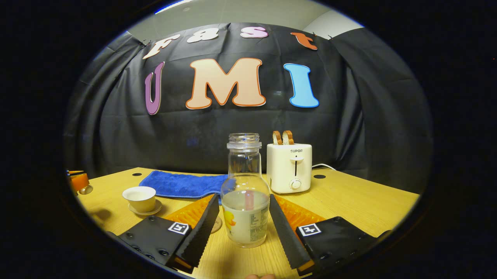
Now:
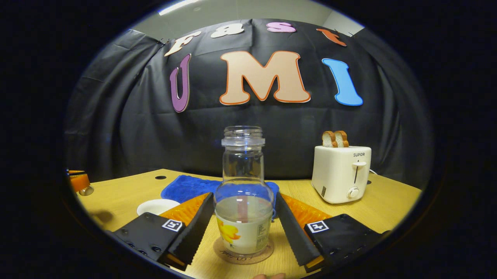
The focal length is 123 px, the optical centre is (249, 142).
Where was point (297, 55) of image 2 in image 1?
[259, 62]
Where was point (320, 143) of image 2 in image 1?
[272, 141]
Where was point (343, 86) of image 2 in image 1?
[300, 89]
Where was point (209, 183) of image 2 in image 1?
[178, 176]
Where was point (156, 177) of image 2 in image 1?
[133, 174]
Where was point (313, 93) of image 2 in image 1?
[269, 97]
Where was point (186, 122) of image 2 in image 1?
[157, 124]
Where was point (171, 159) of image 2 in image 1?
[144, 157]
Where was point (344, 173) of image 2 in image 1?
[283, 167]
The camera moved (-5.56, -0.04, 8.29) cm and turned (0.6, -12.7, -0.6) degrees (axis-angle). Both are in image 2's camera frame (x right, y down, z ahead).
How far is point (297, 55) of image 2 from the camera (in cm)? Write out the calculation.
In image 1: (259, 62)
Lens distortion: too large to triangulate
Estimated depth ≈ 42.4 cm
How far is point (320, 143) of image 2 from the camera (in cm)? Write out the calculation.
In image 1: (272, 141)
Lens distortion: too large to triangulate
Estimated depth ≈ 44.4 cm
